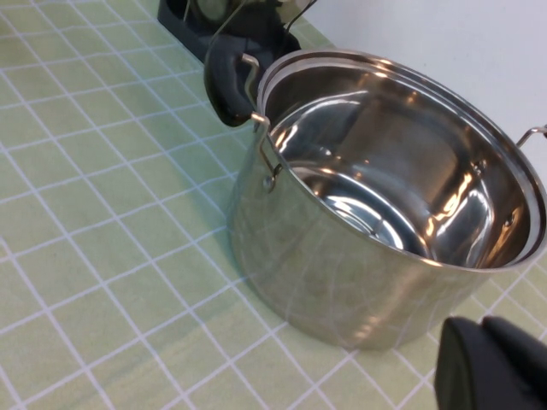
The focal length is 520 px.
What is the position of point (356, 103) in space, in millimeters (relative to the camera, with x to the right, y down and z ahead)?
(76, -102, 468)

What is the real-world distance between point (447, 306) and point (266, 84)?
20.0cm

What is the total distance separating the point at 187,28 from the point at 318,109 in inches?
8.78

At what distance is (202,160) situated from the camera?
48.4 centimetres

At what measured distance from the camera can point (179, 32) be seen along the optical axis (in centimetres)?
59.8

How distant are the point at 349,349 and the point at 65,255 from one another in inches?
8.77

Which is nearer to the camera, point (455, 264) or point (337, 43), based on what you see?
point (455, 264)

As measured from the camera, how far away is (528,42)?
1.890 feet

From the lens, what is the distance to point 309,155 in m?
0.494

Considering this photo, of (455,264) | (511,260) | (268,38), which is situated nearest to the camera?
(511,260)

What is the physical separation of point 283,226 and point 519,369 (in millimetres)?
253

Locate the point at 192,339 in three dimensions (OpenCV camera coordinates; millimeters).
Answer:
(-56, 87, 365)

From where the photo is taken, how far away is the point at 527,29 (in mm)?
571

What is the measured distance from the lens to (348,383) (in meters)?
0.382

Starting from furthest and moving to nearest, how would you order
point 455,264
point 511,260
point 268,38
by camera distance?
point 268,38 > point 455,264 > point 511,260

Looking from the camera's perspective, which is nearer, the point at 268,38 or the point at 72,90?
the point at 72,90

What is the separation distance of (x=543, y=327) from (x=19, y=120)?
50.7cm

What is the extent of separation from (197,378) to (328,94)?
0.259 m

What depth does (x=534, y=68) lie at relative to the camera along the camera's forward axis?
0.582 meters

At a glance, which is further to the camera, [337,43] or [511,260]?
[337,43]

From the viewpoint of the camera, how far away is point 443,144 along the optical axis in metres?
0.471

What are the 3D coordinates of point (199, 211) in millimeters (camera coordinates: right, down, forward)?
(-62, -4, 442)

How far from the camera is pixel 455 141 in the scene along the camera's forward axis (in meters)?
0.464
